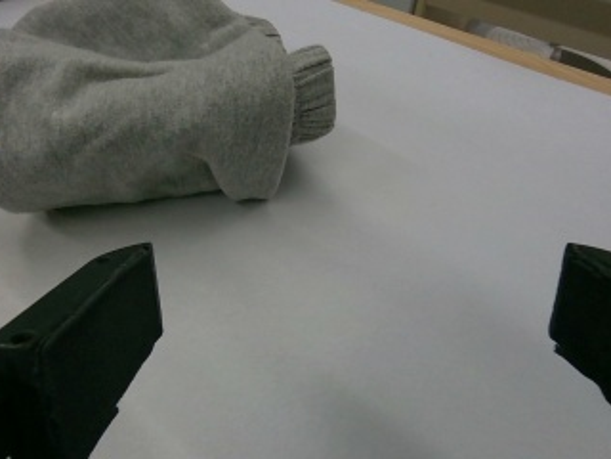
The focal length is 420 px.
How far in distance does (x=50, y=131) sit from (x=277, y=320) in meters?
0.117

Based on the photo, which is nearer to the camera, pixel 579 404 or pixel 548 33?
pixel 579 404

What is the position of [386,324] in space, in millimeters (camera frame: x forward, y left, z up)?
(168, -33, -39)

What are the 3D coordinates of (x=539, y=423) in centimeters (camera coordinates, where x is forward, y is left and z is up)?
(14.3, -8.3, -6.9)

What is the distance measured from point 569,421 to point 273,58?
0.176m

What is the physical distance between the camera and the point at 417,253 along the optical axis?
195 millimetres

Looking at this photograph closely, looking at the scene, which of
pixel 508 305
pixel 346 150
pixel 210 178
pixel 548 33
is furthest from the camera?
pixel 548 33

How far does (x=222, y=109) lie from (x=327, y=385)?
11.5 cm

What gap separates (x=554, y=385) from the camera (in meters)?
0.153

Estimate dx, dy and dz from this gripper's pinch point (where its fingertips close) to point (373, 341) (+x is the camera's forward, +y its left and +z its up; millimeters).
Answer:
(50, -15, -35)

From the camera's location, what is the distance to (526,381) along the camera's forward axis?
154 millimetres

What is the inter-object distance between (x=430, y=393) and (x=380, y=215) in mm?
92

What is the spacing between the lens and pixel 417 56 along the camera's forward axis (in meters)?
0.347

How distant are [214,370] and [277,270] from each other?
0.051 m

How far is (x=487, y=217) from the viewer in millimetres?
216

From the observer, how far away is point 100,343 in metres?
0.072

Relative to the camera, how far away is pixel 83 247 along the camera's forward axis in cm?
18.6

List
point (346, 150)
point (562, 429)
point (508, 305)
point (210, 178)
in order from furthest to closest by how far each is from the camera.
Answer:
point (346, 150)
point (210, 178)
point (508, 305)
point (562, 429)

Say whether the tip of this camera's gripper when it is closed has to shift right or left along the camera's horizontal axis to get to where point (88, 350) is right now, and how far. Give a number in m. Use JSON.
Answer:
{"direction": "left", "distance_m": 0.047}

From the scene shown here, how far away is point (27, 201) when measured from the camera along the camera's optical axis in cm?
17.9

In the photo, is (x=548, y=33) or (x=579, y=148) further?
(x=548, y=33)

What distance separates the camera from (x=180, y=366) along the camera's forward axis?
0.496 ft

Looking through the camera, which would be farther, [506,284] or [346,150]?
[346,150]

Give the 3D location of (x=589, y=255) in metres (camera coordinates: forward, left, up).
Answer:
(0.082, -0.057, -0.005)

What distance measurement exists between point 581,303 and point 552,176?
19.2cm

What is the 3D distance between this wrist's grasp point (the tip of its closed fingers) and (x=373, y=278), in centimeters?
7.5

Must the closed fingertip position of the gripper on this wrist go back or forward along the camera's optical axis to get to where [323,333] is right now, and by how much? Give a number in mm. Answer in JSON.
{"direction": "forward", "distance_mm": 52}
